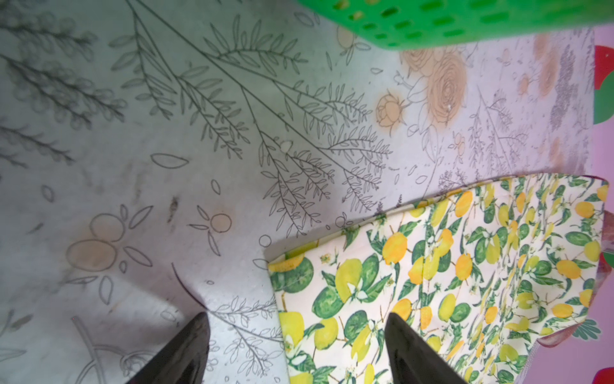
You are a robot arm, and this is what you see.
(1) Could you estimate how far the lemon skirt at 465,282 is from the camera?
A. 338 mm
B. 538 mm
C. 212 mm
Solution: C.
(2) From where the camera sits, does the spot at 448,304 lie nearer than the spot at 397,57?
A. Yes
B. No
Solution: B.
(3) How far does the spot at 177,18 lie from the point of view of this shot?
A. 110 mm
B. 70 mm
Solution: B.
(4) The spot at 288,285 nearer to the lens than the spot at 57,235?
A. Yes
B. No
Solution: B.
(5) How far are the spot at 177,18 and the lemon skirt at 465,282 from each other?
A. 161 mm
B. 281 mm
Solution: B.
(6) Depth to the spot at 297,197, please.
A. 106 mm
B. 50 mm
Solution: A.
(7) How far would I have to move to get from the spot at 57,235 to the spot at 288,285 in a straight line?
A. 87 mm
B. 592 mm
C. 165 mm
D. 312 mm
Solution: A.
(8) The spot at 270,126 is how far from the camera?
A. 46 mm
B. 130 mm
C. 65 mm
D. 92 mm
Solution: D.
